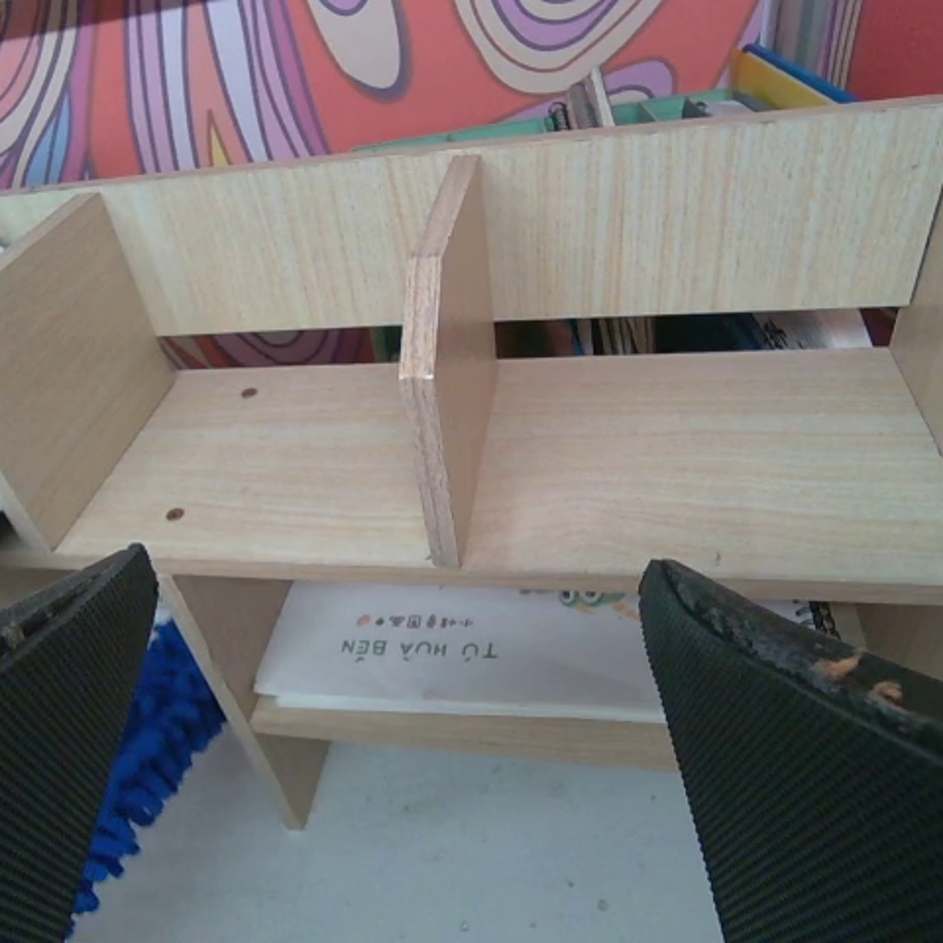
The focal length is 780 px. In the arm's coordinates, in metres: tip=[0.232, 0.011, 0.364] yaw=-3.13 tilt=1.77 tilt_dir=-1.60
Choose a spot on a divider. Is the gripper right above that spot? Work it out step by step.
Divider: pixel (448, 372)
Where the gripper would land: (463, 846)
Gap right in the picture ≈ 0.010 m
Gap up in the picture ≈ 0.128 m
Picture right, in the arm's axes = (cos(yaw), sin(yaw)) = (cos(-3.13), sin(-3.13)) = (-1.000, -0.012)
Picture up, in the arm's axes = (-sin(yaw), cos(yaw)) = (0.012, -1.000)
Move = gap right * picture right + gap up * picture up = 0.010 * (-1.000, -0.012) + 0.128 * (0.012, -1.000) = (-0.008, -0.128) m
New position = tip + move = (0.232, 0.011) + (-0.008, -0.128) = (0.224, -0.117) m
Distance to move = sqrt((-0.008)^2 + (-0.128)^2) = 0.128 m
Lined up (within 0.02 m)? 0.128 >= 0.02, so no
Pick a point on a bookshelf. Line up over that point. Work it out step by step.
Bookshelf: pixel (841, 476)
Where the gripper would land: (463, 846)
Gap right in the picture ≈ 0.156 m
Gap up in the picture ≈ 0.131 m
Picture right, in the arm's axes = (cos(yaw), sin(yaw)) = (cos(-3.13), sin(-3.13)) = (-1.000, -0.012)
Picture up, in the arm's axes = (-sin(yaw), cos(yaw)) = (0.012, -1.000)
Move = gap right * picture right + gap up * picture up = 0.156 * (-1.000, -0.012) + 0.131 * (0.012, -1.000) = (-0.154, -0.133) m
New position = tip + move = (0.232, 0.011) + (-0.154, -0.133) = (0.078, -0.122) m
Distance to move = sqrt((-0.154)^2 + (-0.133)^2) = 0.203 m
Already lined up (within 0.02 m)? 0.203 >= 0.02, so no
